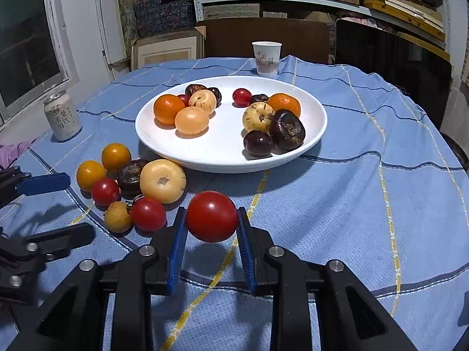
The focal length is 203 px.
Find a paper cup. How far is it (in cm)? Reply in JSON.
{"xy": [266, 58], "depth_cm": 42.3}
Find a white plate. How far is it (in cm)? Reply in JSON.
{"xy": [316, 131], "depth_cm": 20.4}
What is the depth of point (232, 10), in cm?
107.7
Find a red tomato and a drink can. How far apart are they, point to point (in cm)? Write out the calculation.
Red tomato: pixel (211, 216), depth ≈ 10.4 cm
Drink can: pixel (62, 120), depth ≈ 30.0 cm
Offset across the image ≈ 30.3 cm
Depth offset = 30.0 − 10.4 = 19.6 cm
Distance = √(offset across the image² + depth offset²) = √(30.3² + 19.6²) = 36.1 cm
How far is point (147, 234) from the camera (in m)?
0.164
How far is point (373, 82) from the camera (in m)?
0.409
